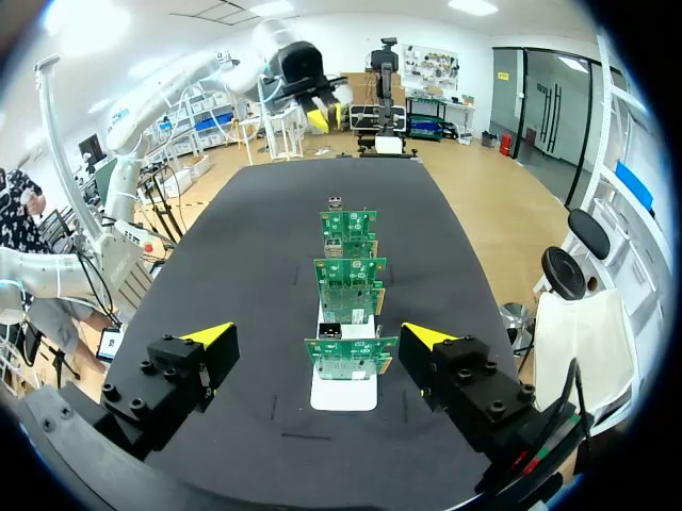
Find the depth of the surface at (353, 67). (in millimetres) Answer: Looks like 2665 mm.
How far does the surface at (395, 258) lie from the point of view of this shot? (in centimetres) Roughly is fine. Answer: The surface at (395, 258) sits about 39 cm away.
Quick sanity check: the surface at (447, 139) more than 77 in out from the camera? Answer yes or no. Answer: yes
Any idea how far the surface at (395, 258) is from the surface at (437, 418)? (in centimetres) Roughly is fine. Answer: approx 28 cm
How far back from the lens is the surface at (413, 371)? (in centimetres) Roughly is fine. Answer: 9 cm, roughly.
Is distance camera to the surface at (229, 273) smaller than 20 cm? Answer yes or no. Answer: no
